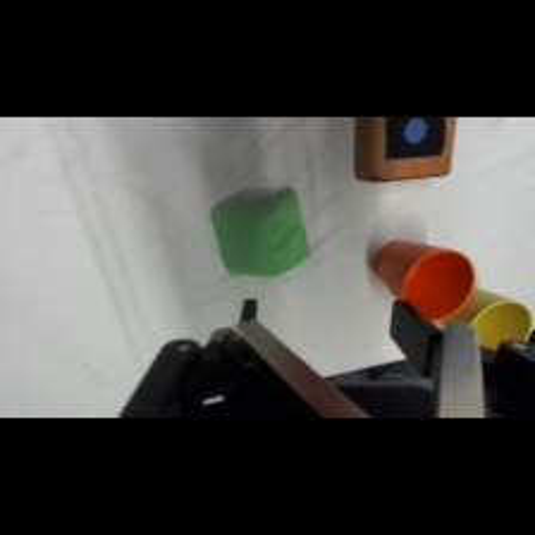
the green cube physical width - 91 mm
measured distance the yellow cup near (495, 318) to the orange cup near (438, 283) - 121 mm
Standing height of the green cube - 46 mm
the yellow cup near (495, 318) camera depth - 382 mm
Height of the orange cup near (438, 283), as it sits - 72 mm
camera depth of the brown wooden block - 284 mm
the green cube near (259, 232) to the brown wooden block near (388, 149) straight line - 151 mm
